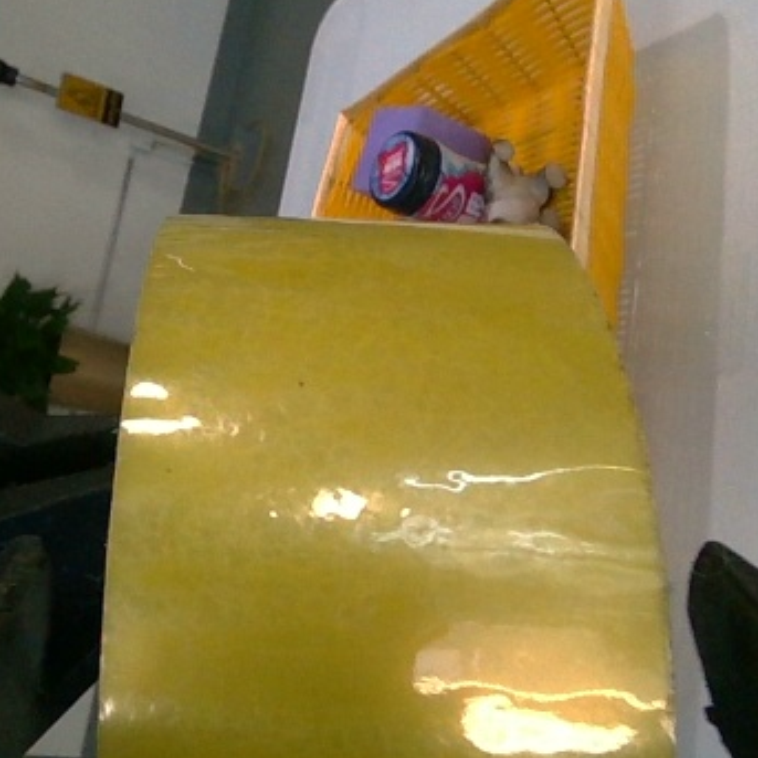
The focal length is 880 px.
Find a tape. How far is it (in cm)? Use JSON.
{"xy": [383, 624], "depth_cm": 8.1}
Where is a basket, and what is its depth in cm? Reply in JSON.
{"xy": [535, 71], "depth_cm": 53.5}
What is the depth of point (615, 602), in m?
0.080
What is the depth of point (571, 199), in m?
0.491
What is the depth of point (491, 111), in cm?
58.6
